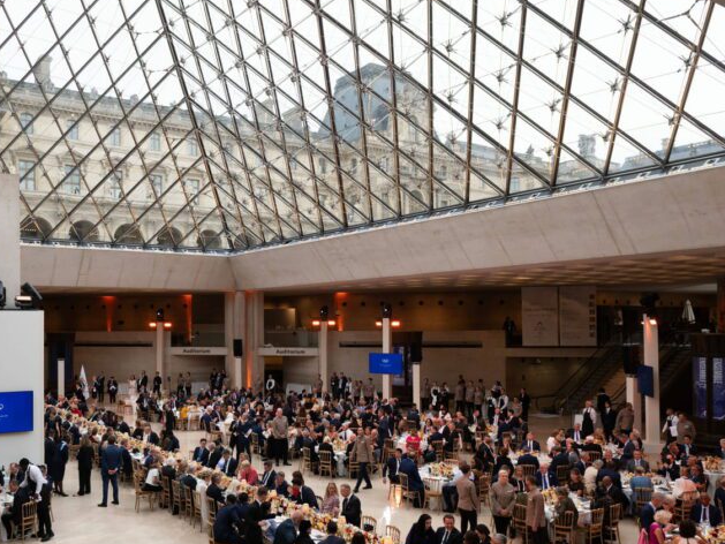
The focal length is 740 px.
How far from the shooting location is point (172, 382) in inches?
1500

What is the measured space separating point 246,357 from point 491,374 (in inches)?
467

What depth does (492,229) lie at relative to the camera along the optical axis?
2018 cm

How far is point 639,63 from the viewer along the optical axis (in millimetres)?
15942

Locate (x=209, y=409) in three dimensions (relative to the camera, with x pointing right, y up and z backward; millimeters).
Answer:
(-4911, -4411, -23600)

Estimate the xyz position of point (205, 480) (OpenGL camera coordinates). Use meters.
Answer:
(-2.98, -3.96, -14.02)

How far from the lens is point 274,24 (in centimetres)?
2502

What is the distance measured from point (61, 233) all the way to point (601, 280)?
21553mm

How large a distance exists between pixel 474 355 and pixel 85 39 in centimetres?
2148

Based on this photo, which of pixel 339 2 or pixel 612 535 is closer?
pixel 612 535

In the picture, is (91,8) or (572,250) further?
(91,8)

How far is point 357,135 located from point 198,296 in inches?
848

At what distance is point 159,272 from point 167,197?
3365 mm

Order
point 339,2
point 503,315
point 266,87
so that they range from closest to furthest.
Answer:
point 339,2
point 266,87
point 503,315

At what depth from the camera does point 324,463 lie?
17.8 metres

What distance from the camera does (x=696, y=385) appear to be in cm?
2268

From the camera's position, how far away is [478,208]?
2158 centimetres

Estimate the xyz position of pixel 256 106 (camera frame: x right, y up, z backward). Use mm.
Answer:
(-4085, 6367, -28405)

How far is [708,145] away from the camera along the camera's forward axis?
1588 centimetres

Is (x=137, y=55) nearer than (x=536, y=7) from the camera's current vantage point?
No

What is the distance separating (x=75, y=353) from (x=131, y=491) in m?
26.6

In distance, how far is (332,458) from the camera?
17.6 m

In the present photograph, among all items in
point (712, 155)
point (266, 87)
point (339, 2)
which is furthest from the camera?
point (266, 87)
